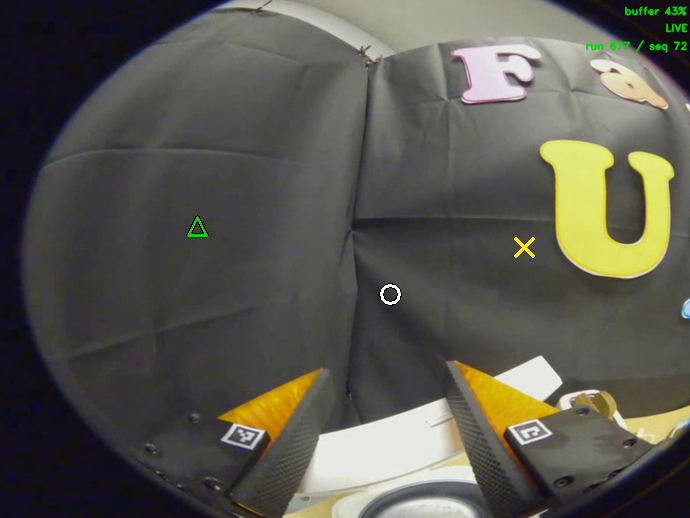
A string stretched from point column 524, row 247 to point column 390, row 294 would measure 37.8 cm.
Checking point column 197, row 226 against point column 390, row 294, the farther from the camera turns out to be point column 390, row 294.
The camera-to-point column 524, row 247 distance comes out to 42.0 cm.
